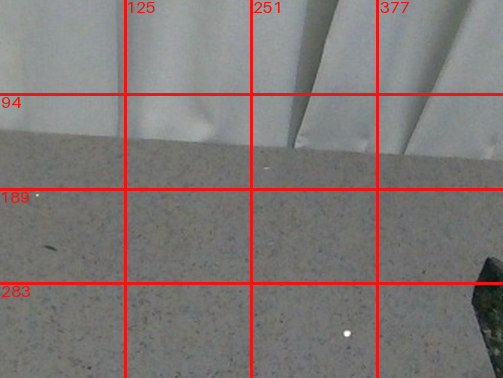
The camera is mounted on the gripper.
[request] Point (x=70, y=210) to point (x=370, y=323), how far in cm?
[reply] Straight-line distance, point (x=70, y=210) to point (x=370, y=323): 27.7 centimeters.
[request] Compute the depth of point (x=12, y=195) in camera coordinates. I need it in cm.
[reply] Point (x=12, y=195) sits 54.1 centimeters from the camera.
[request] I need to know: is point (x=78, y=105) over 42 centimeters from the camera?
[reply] Yes
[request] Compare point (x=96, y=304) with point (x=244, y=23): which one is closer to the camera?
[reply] Of point (x=244, y=23) and point (x=96, y=304), the one nearer the lens is point (x=96, y=304).
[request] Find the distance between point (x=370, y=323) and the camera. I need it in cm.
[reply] The photo places point (x=370, y=323) at a depth of 48.7 centimeters.
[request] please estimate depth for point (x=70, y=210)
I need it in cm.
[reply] From the viewpoint of this photo, point (x=70, y=210) is 53.6 centimeters away.
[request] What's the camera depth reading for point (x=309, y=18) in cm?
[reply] Point (x=309, y=18) appears at a camera distance of 59.9 centimeters.
